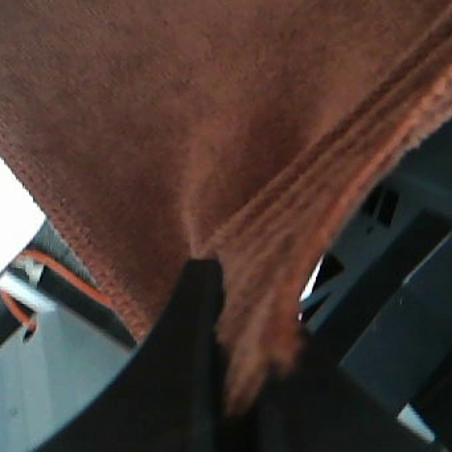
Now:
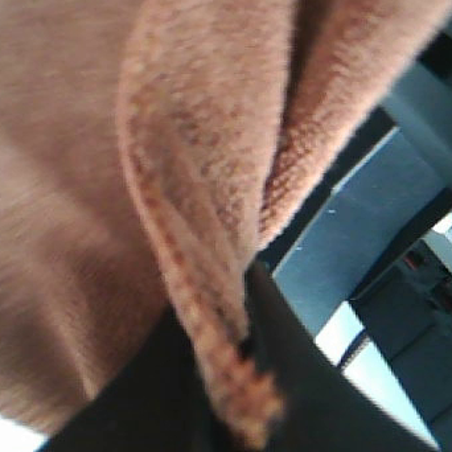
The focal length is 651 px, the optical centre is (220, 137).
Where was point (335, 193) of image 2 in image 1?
[403, 285]
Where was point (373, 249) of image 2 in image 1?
[435, 352]
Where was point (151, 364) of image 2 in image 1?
on the gripper
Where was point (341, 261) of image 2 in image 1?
[407, 358]
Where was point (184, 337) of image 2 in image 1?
on the gripper
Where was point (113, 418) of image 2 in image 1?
on the gripper
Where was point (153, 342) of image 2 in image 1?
on the gripper
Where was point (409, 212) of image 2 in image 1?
out of view
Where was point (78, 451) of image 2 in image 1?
on the gripper
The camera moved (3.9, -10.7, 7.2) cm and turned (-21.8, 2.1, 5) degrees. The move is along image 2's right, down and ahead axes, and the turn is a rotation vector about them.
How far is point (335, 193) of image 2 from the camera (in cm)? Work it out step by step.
Match in image 1: (403, 285)
Lens distortion: small
With the camera's turn undone = (403, 285) rotated by (21.8, -2.1, -5) degrees = (377, 19)
Disparity in y = 19 − 193 = -174 px
Pixels from centre = 19 − 137 = -118 px
Depth = (focal length × move down − pixels from centre × move ahead) ÷ disparity = (651 × (-10.7) − (-118) × 7.2) ÷ (-174) = (-6965.7 − (-849.6)) ÷ (-174) = -6116.1 ÷ (-174) = 35.1 cm
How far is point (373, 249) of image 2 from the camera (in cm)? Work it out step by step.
Match in image 1: (435, 352)
Lens distortion: small
With the camera's turn undone = (435, 352) rotated by (21.8, -2.1, -5) degrees = (406, 79)
Disparity in y = 79 − 249 = -170 px
Pixels from centre = 79 − 137 = -58 px
Depth = (focal length × move down − pixels from centre × move ahead) ÷ disparity = (651 × (-10.7) − (-58) × 7.2) ÷ (-170) = (-6965.7 − (-417.6)) ÷ (-170) = -6548.1 ÷ (-170) = 38.5 cm
